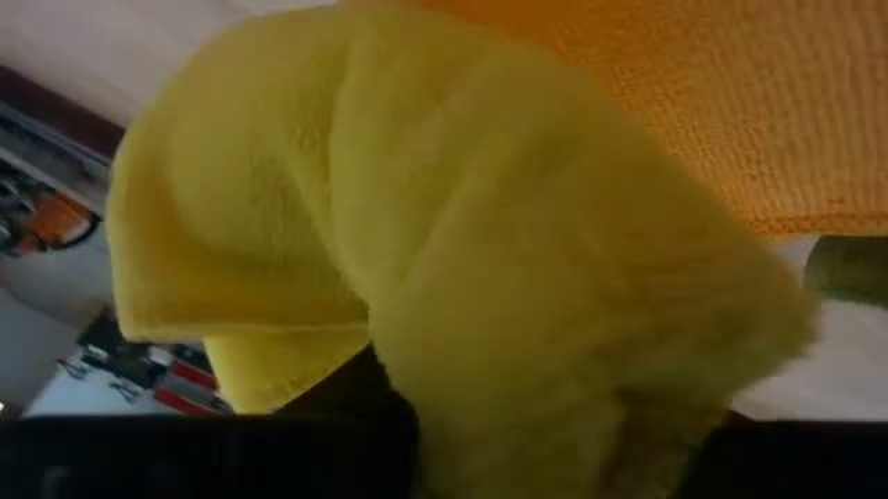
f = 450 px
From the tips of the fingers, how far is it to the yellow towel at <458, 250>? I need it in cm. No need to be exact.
Roughly 5 cm.
